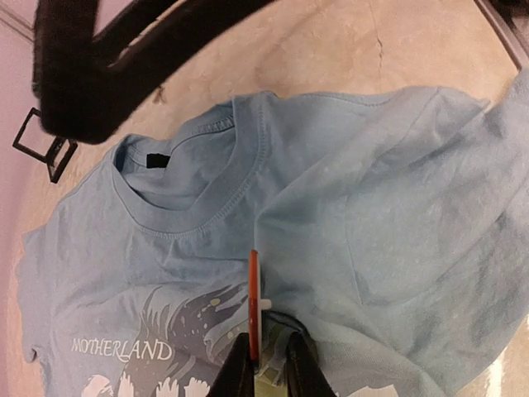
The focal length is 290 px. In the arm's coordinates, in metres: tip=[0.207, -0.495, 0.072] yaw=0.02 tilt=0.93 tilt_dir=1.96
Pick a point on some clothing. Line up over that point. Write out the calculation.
Clothing: at (373, 208)
Spot straight below the gripper: (311, 333)
Gap right in the image ≈ 0.036 m
Gap up in the image ≈ 0.062 m
Image right, in the arm's axes = (cos(yaw), sin(yaw)) = (cos(0.02), sin(0.02)) = (1.000, 0.020)
Image up, in the arm's axes = (-sin(yaw), cos(yaw)) = (-0.020, 1.000)
Move = gap right × image right + gap up × image up = 0.036 × (1.000, 0.020) + 0.062 × (-0.020, 1.000) = (0.035, 0.063) m
New position = tip + move = (0.207, -0.495) + (0.035, 0.063) = (0.242, -0.432) m
Length of the move = √(0.035² + 0.063²) = 0.072 m
Lined up to begin with (within 0.02 m)? 0.072 ≥ 0.02, so no
